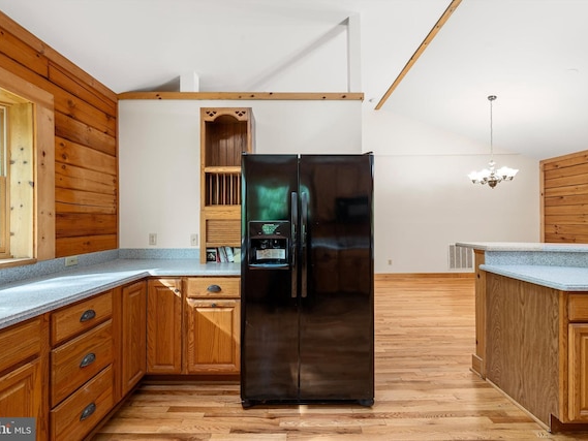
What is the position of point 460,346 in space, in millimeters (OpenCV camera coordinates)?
(1676, 1270, 3042)

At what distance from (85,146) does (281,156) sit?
173cm

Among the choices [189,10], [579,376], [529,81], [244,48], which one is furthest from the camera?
[529,81]

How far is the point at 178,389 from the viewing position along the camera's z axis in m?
2.27

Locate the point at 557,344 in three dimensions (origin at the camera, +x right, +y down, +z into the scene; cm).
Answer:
(151, 71, 173)

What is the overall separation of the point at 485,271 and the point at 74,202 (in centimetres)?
329

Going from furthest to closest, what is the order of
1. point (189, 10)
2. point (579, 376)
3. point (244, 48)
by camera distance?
point (244, 48)
point (189, 10)
point (579, 376)

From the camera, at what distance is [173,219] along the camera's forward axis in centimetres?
288

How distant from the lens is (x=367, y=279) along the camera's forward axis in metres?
2.01

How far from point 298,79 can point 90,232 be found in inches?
98.0

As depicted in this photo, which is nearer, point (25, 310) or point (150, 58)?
point (25, 310)

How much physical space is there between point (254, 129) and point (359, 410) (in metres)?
2.44

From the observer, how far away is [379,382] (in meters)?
2.38

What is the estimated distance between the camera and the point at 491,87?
4429 millimetres

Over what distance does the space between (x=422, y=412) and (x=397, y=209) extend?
16.0 ft

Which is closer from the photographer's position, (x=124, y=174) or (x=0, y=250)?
(x=0, y=250)

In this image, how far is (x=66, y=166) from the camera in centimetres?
232

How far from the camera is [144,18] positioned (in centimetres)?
219

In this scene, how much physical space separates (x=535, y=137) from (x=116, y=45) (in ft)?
21.9

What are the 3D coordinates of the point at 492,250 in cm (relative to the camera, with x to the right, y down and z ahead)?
(153, 23, 233)

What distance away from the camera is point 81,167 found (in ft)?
8.07

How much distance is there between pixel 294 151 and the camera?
9.56 feet

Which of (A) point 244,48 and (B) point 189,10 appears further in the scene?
(A) point 244,48
